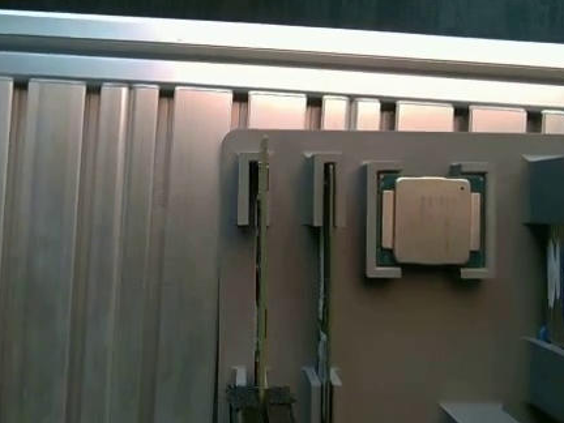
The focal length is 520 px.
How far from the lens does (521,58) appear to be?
11.40 inches

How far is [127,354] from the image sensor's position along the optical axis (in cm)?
27.0

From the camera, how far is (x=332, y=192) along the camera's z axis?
248mm

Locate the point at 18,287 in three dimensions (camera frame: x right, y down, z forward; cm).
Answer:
(-14.1, 4.1, 26.5)

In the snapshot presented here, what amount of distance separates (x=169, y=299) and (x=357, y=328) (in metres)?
0.100

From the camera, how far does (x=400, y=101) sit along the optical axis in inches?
11.23

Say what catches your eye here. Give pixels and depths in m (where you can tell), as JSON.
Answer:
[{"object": "grey holder tray", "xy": [407, 353], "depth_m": 0.275}, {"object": "ram", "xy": [261, 260]}, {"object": "slatted table", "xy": [82, 273], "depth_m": 0.268}, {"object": "processor chip", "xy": [431, 221], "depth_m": 0.262}]

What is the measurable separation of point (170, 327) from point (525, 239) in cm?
19.3

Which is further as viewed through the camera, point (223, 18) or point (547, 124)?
point (223, 18)

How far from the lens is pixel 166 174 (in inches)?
10.73

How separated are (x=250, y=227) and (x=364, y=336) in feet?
0.269

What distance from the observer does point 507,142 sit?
282 millimetres

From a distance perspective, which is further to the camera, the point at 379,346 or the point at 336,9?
the point at 336,9

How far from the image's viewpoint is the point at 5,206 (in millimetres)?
264

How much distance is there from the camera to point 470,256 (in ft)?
0.879

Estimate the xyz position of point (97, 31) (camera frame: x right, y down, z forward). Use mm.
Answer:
(-100, -97, 268)

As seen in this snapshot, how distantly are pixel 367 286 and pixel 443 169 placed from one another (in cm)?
7.4

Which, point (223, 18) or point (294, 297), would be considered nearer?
point (294, 297)
